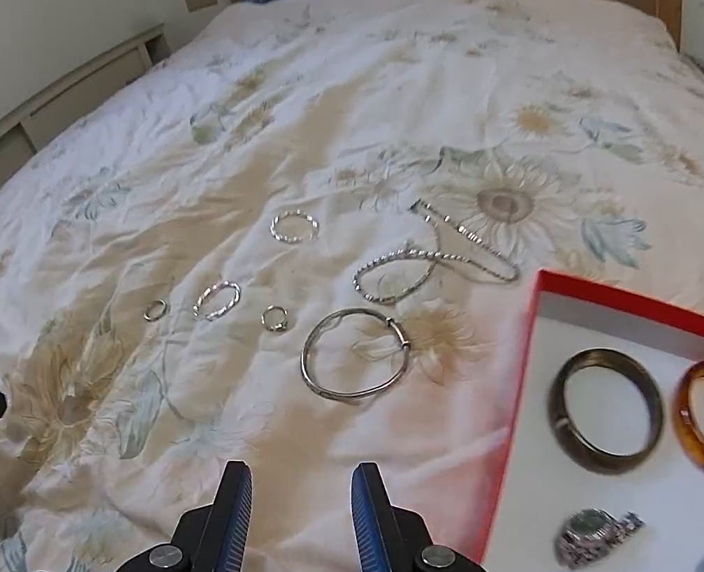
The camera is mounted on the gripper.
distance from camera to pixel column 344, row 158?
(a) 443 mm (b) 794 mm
(a) 443 mm
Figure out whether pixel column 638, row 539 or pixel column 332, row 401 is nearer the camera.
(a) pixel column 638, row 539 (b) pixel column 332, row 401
(a) pixel column 638, row 539
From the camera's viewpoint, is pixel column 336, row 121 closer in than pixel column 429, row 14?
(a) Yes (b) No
(a) Yes
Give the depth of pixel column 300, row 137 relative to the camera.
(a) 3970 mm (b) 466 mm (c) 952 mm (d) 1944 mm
(b) 466 mm
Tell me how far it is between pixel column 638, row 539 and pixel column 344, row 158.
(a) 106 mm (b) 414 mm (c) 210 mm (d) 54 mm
(b) 414 mm
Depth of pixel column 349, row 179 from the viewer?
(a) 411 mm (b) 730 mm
(a) 411 mm
